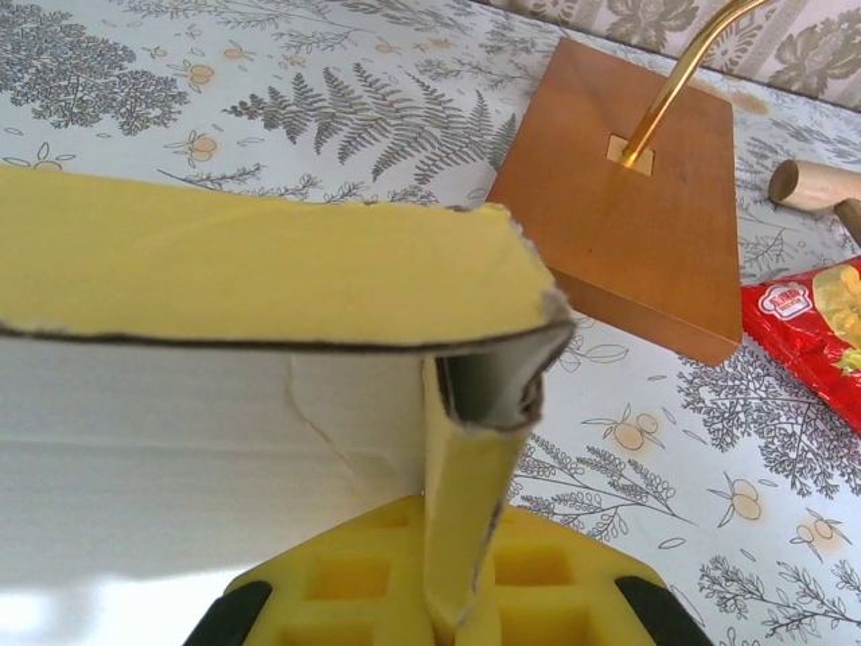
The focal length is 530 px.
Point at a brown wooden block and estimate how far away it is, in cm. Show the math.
Location: (638, 245)
Endpoints: (512, 149), (736, 240)
Size in the image = √((736 − 512)² + (240 − 149)²) = 242 px
Real size ≈ 11.7 cm
Depth = focal length × real size ÷ size in the image = 530 × 11.7 ÷ 242 = 25.6 cm
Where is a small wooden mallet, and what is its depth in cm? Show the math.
Location: (809, 187)
Endpoints: (815, 212), (837, 168)
Size in the image = √((837 − 815)² + (212 − 168)²) = 49 px
Real size ≈ 2.7 cm
Depth = focal length × real size ÷ size in the image = 530 × 2.7 ÷ 49 = 29.2 cm
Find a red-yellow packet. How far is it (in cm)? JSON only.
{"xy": [802, 316], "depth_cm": 22.7}
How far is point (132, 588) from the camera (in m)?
0.14
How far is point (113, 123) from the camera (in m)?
0.23
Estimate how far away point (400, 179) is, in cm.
25.3
